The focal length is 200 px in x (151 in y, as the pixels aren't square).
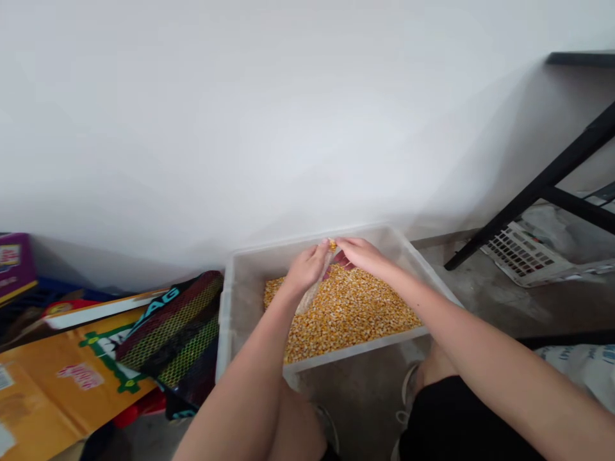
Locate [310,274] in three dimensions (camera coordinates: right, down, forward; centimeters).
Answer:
(0.8, 9.4, 32.8)

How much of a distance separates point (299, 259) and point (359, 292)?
0.39 meters

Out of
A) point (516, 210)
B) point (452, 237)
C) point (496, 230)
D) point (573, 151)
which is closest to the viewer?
point (573, 151)

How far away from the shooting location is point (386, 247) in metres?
0.67

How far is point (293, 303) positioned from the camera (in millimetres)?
297

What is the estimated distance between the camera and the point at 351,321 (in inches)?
22.23

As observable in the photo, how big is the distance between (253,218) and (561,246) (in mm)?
946

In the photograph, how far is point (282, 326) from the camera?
0.28m

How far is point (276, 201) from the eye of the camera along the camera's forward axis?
516 mm

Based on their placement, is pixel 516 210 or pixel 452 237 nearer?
pixel 516 210

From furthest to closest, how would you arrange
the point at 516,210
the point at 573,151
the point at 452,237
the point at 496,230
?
the point at 452,237 > the point at 496,230 > the point at 516,210 > the point at 573,151

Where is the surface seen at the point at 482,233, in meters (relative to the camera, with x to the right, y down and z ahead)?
(0.510, 0.012, 0.516)

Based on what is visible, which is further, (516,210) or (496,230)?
(496,230)

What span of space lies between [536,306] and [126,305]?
4.054ft

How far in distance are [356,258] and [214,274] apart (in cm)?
46.5

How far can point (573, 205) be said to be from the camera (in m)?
0.32

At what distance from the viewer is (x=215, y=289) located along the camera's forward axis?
2.006 ft

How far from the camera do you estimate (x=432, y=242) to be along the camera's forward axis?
0.84 m

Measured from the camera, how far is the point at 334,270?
2.410 feet

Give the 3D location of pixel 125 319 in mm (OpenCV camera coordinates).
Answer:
(-404, 269, 532)

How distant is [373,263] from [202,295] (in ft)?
1.56

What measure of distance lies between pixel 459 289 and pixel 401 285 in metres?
0.64
